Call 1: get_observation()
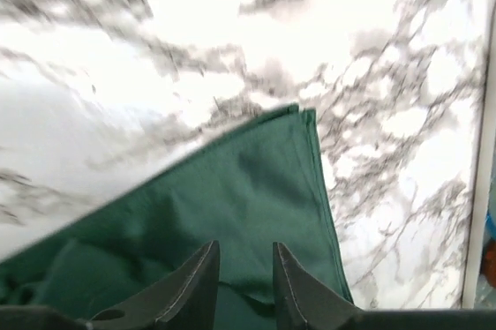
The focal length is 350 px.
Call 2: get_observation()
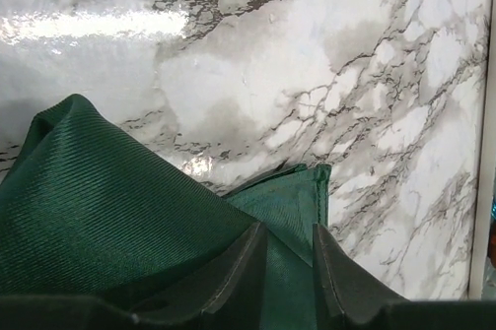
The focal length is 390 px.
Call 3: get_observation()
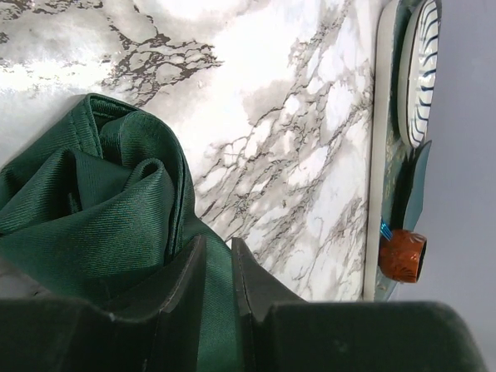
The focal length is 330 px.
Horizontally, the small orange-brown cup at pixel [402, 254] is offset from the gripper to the right.
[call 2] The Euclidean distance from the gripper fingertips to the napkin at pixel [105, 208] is 6.5 centimeters.
